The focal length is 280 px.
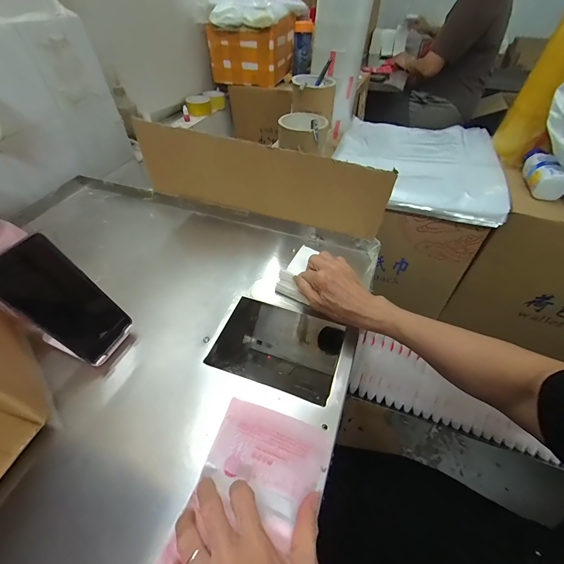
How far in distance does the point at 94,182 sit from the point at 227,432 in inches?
25.76

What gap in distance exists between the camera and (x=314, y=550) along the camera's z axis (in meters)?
0.246

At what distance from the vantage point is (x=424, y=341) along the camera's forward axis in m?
0.353

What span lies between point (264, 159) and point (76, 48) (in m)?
0.531

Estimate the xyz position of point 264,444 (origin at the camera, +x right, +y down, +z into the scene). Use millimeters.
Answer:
(-19, 182, 317)

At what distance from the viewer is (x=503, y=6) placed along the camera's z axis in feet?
3.530

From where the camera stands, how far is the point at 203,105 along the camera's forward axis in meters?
1.084

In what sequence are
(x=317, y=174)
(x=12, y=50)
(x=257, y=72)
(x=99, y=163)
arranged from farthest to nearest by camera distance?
(x=257, y=72), (x=99, y=163), (x=12, y=50), (x=317, y=174)

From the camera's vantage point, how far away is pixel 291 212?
0.533 metres

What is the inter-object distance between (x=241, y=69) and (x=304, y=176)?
86.3 cm

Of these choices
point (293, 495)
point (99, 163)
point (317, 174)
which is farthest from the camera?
point (99, 163)

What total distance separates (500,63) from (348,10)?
153.3cm

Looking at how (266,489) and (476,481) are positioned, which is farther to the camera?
(476,481)

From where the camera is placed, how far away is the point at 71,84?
2.037 ft

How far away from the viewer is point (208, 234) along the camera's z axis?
1.980 feet

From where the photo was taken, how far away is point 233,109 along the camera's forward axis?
117.2 cm

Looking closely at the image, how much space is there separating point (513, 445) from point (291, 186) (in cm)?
51.4

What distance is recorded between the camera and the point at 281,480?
297 mm

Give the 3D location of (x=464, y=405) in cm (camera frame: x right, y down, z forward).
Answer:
(27.5, 18.6, 42.9)

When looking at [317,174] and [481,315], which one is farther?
[481,315]

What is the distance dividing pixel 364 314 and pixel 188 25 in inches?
48.93

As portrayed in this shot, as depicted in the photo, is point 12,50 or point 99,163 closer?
point 12,50

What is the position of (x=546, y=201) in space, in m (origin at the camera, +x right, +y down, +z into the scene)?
(0.471, -0.143, 0.506)
